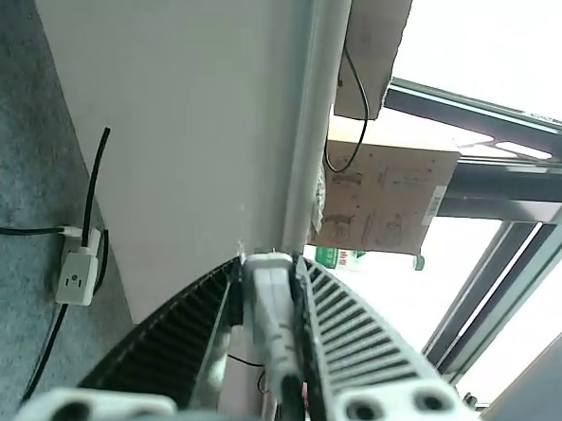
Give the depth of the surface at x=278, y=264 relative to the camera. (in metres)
0.120m
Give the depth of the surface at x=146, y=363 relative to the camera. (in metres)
0.087m
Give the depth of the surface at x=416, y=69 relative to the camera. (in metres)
0.710m
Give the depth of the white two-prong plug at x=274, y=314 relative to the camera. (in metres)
0.108m
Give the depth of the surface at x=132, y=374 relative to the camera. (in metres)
0.084m
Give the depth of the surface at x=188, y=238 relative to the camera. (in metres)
0.582m
